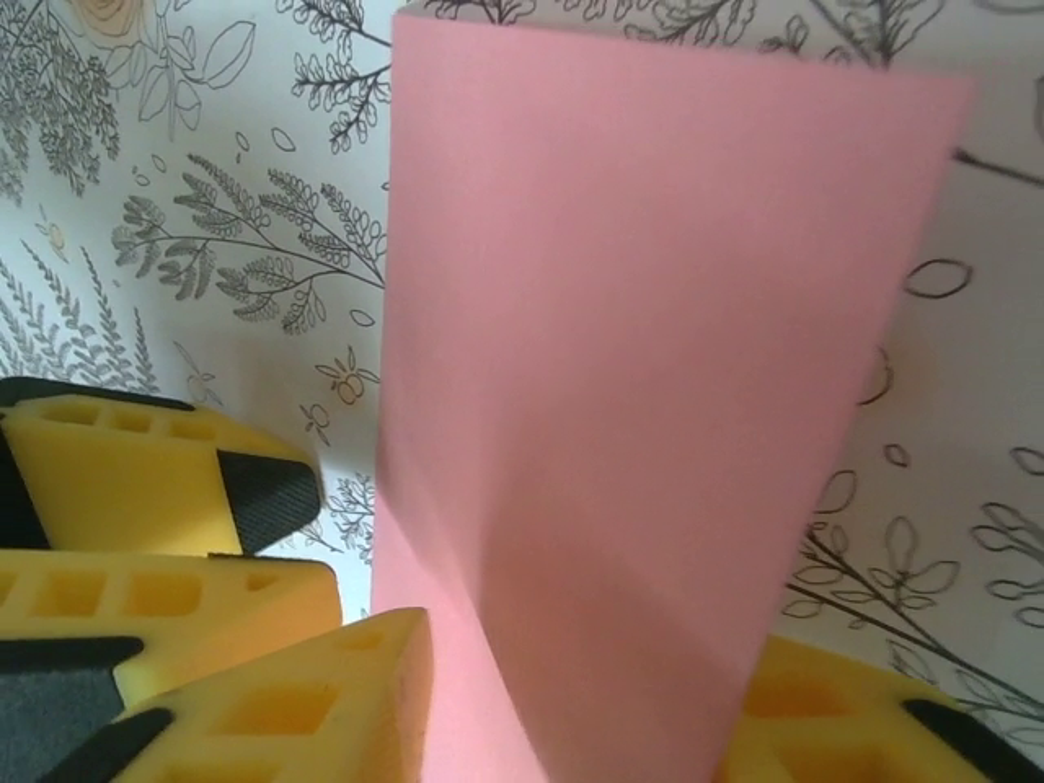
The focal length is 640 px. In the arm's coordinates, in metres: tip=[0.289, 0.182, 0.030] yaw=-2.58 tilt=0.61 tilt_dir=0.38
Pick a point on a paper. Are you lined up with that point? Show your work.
Paper: at (566, 514)
Spot straight below the gripper: (550, 617)
Gap right in the image ≈ 0.003 m
Gap up in the image ≈ 0.017 m
Image right, in the arm's axes = (cos(yaw), sin(yaw)) = (cos(-2.58), sin(-2.58)) = (-0.846, -0.533)
Image up, in the arm's axes = (-sin(yaw), cos(yaw)) = (0.533, -0.846)
Move = gap right · image right + gap up · image up = 0.003 · (-0.846, -0.533) + 0.017 · (0.533, -0.846) = (0.007, -0.016) m
New position = tip + move = (0.289, 0.182) + (0.007, -0.016) = (0.296, 0.166) m
Length of the move = √(0.007² + (-0.016)²) = 0.017 m
Lined up (within 0.02 m)? 0.017 < 0.02, so yes
